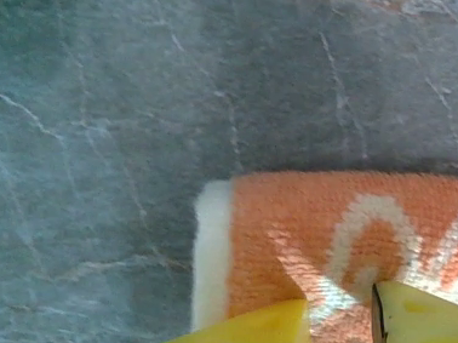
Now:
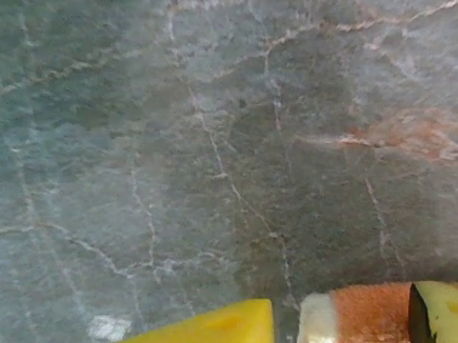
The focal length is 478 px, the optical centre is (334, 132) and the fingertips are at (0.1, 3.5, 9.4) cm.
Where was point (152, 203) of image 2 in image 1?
[81, 52]
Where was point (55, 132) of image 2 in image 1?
out of view
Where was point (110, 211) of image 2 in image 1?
[35, 61]
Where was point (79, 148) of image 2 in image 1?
out of view
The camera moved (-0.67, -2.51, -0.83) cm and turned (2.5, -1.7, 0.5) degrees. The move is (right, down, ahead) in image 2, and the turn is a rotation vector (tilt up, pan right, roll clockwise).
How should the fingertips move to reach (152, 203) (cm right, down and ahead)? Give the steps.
Same point in image 1: (81, 52)
Lens distortion: small
With the camera's turn undone = (81, 52) rotated by (-2.5, 1.7, -0.5) degrees = (100, 76)
Parallax in y = 76 - 203 = -127 px
Pixels from centre = 76 - 132 = -56 px
Depth = (focal length * move down - pixels from centre * move ahead) / parallax = (478 * (-2.51) - (-56) * (-0.83)) / (-127) = (-1199.78 - 46.48) / (-127) = -1246.26 / (-127) = 9.8 cm
Right of the camera = (x - centre x) * depth / focal length = (152 - 334) * 9.8 / 478 = -3.7 cm
Down from the camera = (y - centre y) * depth / focal length = (203 - 132) * 9.8 / 478 = 1.5 cm
Offset = (right, down, depth) - fingertips = (-3.7, 1.5, 9.8) - (0.1, 3.5, 9.4) = (-3.8, -2.0, 0.4) cm
If I closed now, would that point be between the fingertips? maybe
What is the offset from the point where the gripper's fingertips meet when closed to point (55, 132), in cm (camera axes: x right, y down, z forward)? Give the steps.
Same point in image 1: out of view, so can't triangulate
Depth by eye ≈ 9.4 cm
Right of the camera = (x - centre x) * depth / focal length = (55 - 334) * 9.4 / 478 = -5.5 cm
Down from the camera = (y - centre y) * depth / focal length = (132 - 132) * 9.4 / 478 = 0.0 cm
Offset = (right, down, depth) - fingertips = (-5.5, 0.0, 9.4) - (0.1, 3.5, 9.4) = (-5.6, -3.5, 0.0) cm
If I closed now, would that point be between the fingertips? no
